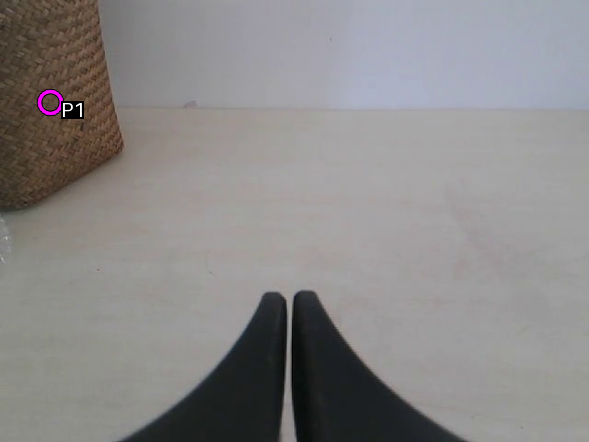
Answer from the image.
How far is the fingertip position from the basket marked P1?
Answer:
Approx. 0.420 m.
